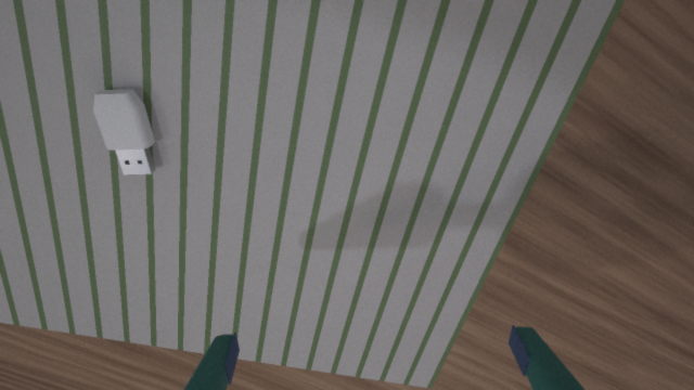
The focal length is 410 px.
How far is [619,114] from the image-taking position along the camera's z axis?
0.531 feet

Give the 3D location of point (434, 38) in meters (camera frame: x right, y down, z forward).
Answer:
(0.031, -0.056, 0.148)

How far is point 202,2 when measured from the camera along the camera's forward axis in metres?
0.144

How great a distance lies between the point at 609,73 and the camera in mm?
154

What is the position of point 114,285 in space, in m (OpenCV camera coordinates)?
(-0.118, 0.046, 0.209)

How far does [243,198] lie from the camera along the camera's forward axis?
183 mm

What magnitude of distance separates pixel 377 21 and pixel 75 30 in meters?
0.109

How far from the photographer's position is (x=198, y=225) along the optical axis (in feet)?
0.624

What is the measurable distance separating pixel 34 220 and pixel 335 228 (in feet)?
0.456

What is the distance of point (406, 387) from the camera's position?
0.246 metres

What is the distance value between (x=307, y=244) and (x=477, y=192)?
0.265ft

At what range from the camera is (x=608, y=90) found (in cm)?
15.7

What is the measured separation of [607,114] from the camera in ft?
0.531

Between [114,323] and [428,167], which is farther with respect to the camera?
[114,323]

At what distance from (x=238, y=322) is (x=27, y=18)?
0.526 feet

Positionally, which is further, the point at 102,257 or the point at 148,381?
the point at 148,381

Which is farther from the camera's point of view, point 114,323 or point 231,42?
point 114,323
